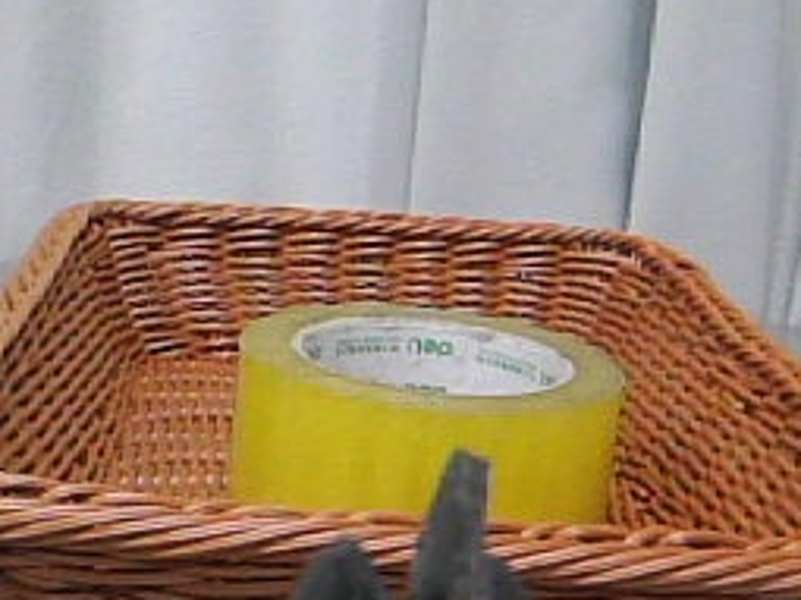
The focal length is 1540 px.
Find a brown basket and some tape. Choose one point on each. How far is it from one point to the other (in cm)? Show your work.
Brown basket: pixel (45, 538), depth ~ 29.3 cm
Tape: pixel (431, 409), depth ~ 39.0 cm
Gap in the image plane ~ 7.6 cm
Depth gap = 39.0 - 29.3 = 9.7 cm
Total distance = sqrt(gap in the image plane**2 + depth gap**2) = sqrt(7.6**2 + 9.7**2) = 12.3 cm
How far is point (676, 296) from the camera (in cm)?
56.1
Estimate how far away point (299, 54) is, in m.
0.768
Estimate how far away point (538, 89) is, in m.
0.781
